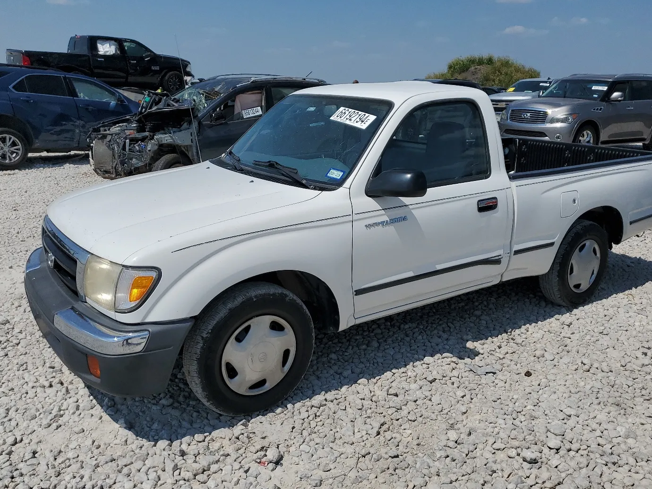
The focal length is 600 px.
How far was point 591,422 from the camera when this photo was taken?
3.53 metres

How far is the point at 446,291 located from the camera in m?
4.21

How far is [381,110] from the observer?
3925 mm

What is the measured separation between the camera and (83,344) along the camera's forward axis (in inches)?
120

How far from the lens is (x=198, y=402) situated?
3.69 metres

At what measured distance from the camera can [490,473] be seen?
3102 millimetres

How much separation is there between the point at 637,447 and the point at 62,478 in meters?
3.05

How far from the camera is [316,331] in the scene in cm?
433

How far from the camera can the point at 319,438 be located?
338 cm

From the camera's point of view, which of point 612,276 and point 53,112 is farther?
point 53,112

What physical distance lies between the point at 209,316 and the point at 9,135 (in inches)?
388

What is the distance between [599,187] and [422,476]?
2.99 m

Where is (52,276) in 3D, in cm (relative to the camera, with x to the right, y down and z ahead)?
(-165, 19, 364)

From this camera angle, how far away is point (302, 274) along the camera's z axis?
359cm

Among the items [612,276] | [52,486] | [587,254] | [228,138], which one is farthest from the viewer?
[228,138]

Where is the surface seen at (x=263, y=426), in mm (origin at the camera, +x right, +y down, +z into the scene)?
(-357, 1049, 3462)

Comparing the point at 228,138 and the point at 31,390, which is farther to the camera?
the point at 228,138

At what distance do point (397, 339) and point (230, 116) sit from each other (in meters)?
5.57

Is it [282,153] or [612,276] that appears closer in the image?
[282,153]

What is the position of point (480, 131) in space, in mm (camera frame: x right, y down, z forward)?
(1093, -797, 4242)

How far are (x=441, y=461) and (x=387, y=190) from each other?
1.53 meters

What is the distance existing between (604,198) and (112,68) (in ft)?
53.7

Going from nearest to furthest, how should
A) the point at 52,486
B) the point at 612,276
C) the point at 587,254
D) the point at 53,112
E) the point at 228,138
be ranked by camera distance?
the point at 52,486 → the point at 587,254 → the point at 612,276 → the point at 228,138 → the point at 53,112
